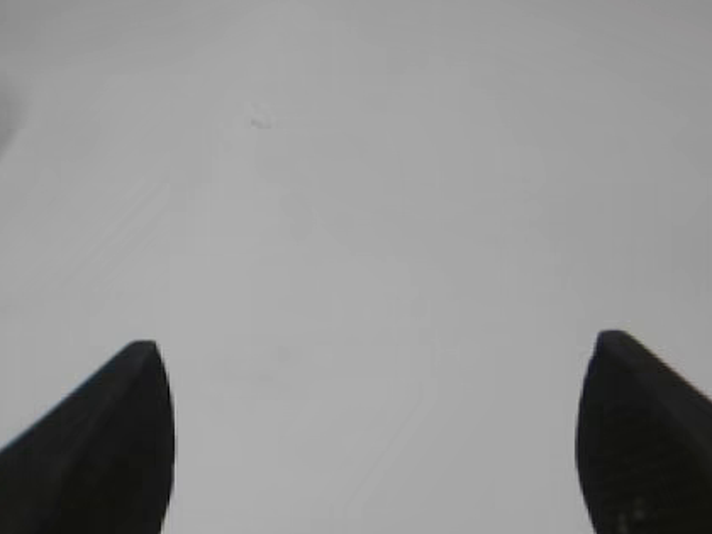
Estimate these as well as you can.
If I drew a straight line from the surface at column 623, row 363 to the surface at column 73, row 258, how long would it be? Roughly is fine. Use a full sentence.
The Euclidean distance from the surface at column 623, row 363 to the surface at column 73, row 258 measures 345 mm.
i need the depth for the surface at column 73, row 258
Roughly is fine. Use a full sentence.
The photo places the surface at column 73, row 258 at a depth of 408 mm.
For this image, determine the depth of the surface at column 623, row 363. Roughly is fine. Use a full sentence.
In camera coordinates, the surface at column 623, row 363 has a depth of 109 mm.
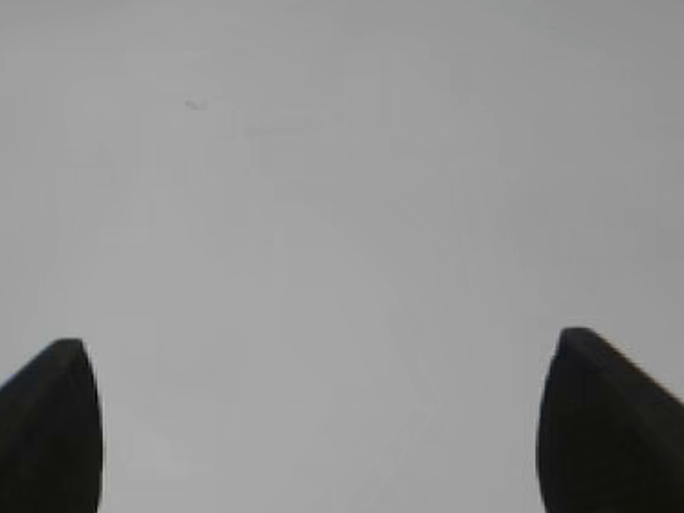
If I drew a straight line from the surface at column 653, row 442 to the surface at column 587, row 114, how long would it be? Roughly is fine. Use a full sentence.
The Euclidean distance from the surface at column 653, row 442 to the surface at column 587, row 114 measures 397 mm.
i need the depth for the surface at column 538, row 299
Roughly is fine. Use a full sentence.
The photo places the surface at column 538, row 299 at a depth of 394 mm.
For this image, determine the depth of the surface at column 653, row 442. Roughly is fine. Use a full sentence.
In camera coordinates, the surface at column 653, row 442 has a depth of 92 mm.
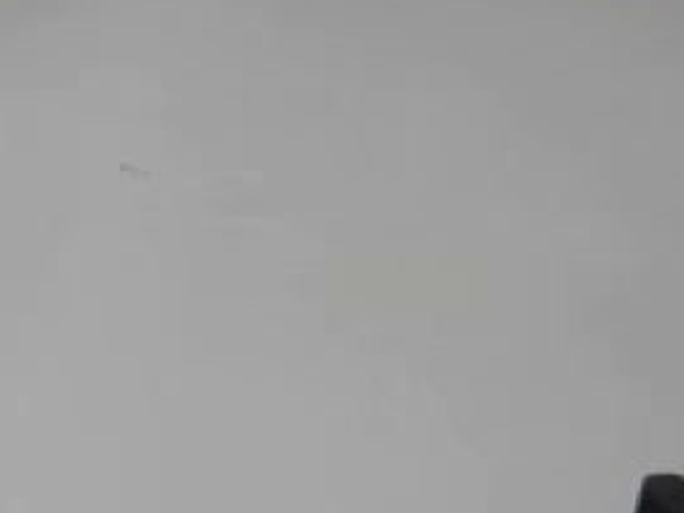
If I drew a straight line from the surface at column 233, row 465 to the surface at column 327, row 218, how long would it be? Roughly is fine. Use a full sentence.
The Euclidean distance from the surface at column 233, row 465 to the surface at column 327, row 218 measures 111 mm.
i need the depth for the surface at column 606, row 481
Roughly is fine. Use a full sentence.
The photo places the surface at column 606, row 481 at a depth of 380 mm.
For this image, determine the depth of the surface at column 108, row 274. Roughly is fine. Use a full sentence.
In camera coordinates, the surface at column 108, row 274 has a depth of 432 mm.
